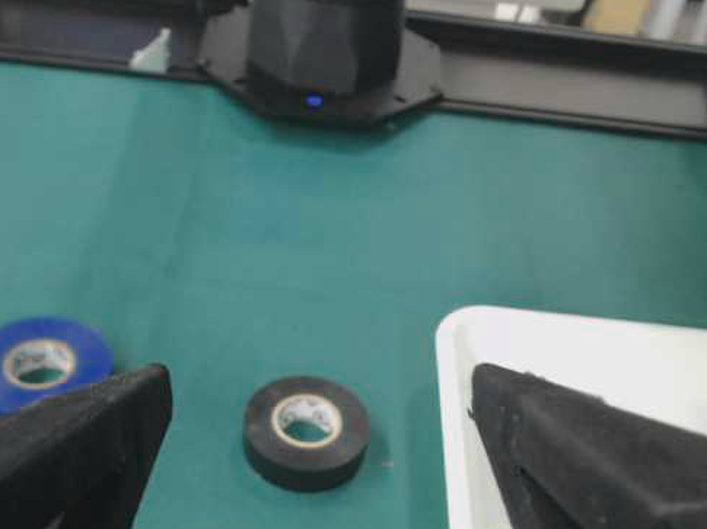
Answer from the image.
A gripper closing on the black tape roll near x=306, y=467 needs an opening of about 0.063m.
